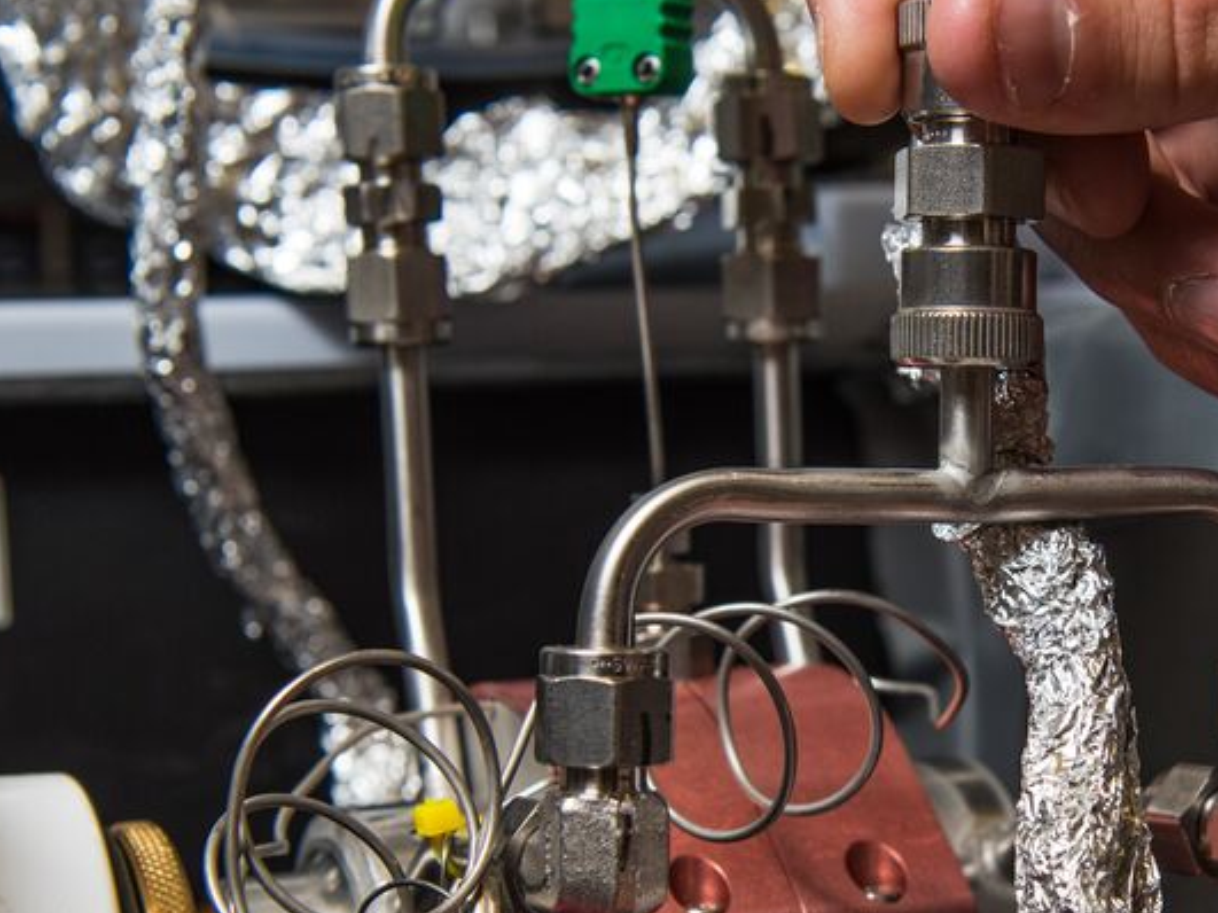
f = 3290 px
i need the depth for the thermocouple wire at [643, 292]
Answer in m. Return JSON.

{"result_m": 0.649}

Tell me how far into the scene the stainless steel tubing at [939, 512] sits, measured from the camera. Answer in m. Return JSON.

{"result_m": 0.521}

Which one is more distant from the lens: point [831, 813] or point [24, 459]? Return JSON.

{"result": "point [24, 459]"}

